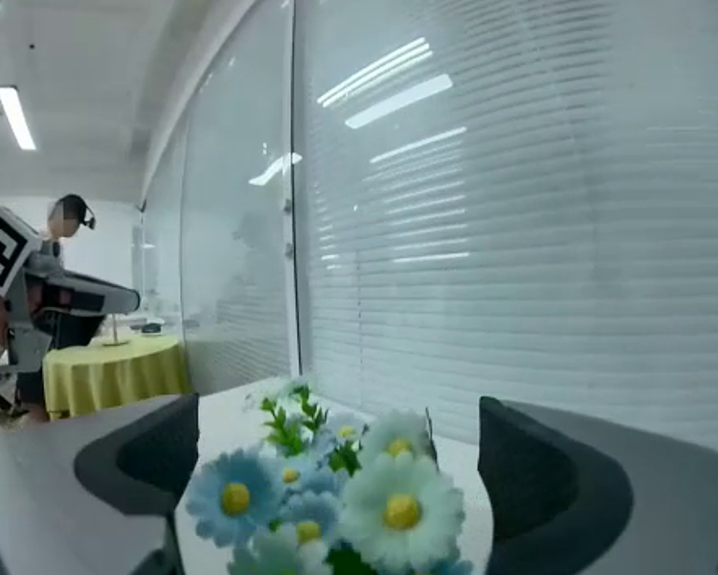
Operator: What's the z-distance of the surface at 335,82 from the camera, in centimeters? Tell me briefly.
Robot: In camera coordinates, the surface at 335,82 has a depth of 44.5 cm.
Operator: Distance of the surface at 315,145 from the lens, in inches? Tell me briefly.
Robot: The depth of the surface at 315,145 is 19.6 in.
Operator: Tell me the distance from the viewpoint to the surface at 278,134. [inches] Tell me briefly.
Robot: The surface at 278,134 sits 22.7 in from the camera.
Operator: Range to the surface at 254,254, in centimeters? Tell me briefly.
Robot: From the viewpoint of this photo, the surface at 254,254 is 68.0 cm away.
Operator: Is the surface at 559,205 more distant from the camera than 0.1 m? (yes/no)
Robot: yes
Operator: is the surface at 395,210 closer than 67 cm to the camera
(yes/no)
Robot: yes
